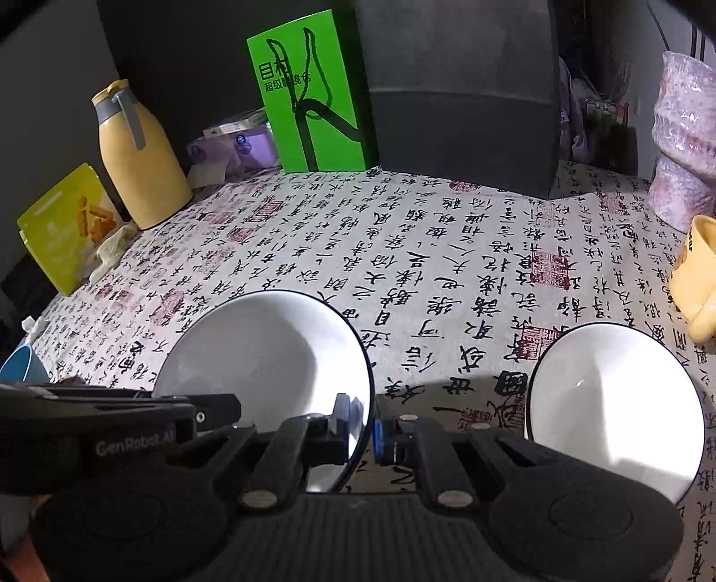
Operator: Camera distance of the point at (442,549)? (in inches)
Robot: approximately 1.7 in
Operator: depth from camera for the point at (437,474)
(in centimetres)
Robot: approximately 6.6 cm
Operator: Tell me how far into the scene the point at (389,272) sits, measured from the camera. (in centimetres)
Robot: approximately 31.6 cm
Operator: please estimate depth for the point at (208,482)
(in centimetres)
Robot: approximately 5.8 cm
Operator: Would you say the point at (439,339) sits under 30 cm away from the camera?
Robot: yes
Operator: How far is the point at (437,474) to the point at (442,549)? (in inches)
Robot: approximately 0.9 in
